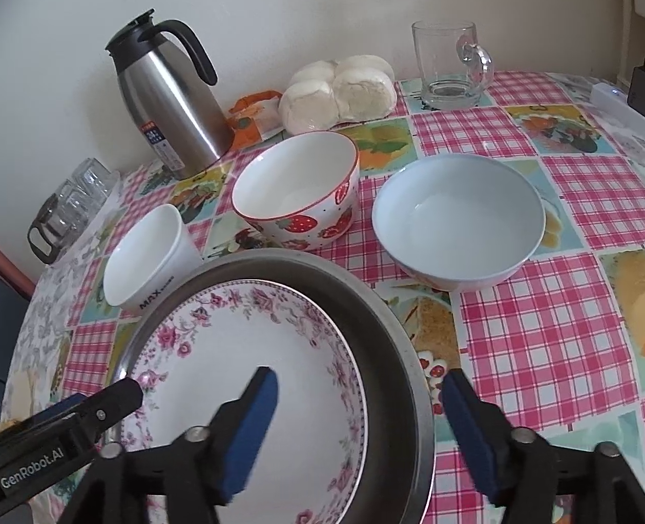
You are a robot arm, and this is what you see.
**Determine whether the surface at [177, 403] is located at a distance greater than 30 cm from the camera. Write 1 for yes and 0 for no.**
0

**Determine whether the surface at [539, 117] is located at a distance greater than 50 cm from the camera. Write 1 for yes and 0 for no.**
0

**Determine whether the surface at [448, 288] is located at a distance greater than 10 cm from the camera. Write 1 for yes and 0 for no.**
1

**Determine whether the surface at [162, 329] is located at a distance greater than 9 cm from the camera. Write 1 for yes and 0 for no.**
1

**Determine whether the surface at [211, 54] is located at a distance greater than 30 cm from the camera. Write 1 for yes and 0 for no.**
1

